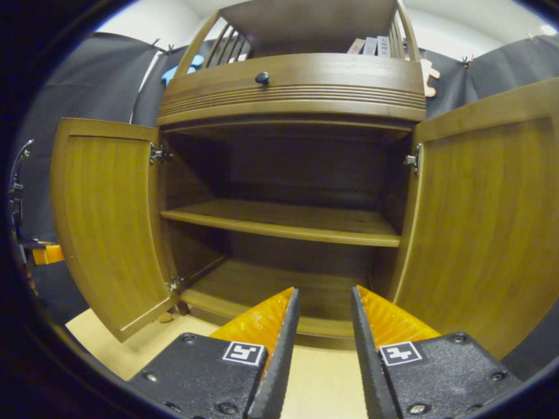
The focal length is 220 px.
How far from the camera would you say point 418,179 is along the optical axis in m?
0.27

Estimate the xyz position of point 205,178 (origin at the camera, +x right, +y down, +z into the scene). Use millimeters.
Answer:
(-229, -105, 623)

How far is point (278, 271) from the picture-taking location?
0.76m

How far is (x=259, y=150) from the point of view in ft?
2.23

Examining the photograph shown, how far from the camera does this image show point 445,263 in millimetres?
189

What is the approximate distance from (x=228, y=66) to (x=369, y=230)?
490mm

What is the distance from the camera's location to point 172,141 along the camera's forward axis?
1.514ft

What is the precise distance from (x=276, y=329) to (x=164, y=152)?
497 mm

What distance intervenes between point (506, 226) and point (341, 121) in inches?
11.38

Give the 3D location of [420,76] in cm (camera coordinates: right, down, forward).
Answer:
(23.1, -27.4, 24.5)

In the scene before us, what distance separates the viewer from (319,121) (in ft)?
1.05

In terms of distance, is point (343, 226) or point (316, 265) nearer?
point (343, 226)

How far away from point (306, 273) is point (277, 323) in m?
0.67

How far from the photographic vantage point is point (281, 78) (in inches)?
12.55

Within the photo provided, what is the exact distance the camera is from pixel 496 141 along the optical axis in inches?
4.10

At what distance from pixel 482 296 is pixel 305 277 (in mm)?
632

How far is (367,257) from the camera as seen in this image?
2.199ft

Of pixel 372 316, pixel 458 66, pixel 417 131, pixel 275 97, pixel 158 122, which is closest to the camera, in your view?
pixel 372 316

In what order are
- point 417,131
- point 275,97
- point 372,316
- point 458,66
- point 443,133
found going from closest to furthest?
1. point 372,316
2. point 443,133
3. point 417,131
4. point 275,97
5. point 458,66

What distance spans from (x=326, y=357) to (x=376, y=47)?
106.9 cm

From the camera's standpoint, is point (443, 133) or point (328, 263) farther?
point (328, 263)

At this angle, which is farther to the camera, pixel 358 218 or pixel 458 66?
pixel 458 66

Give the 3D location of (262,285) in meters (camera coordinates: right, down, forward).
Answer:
(-0.063, 0.278, 0.660)
